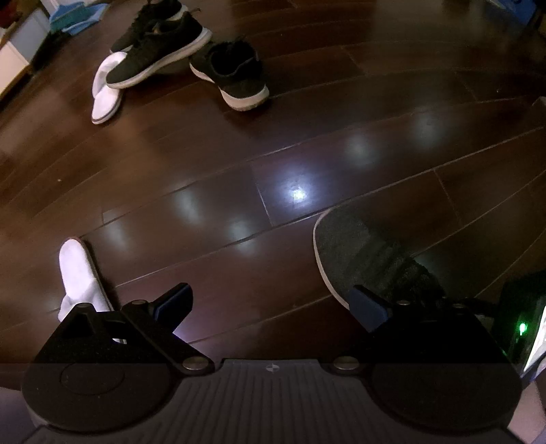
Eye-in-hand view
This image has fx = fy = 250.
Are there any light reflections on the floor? Yes, a few soft bright spots of light reflect off the glossy floor.
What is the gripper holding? The gripper isn't holding anything; its jaws are open and empty.
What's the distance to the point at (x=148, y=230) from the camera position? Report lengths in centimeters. 39 cm.
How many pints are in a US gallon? There are 8 US pints in a US gallon.
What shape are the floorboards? Long rectangles
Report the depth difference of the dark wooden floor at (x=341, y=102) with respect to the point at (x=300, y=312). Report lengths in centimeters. 8 cm.
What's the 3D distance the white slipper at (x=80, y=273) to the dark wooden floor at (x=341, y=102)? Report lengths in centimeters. 58 cm.
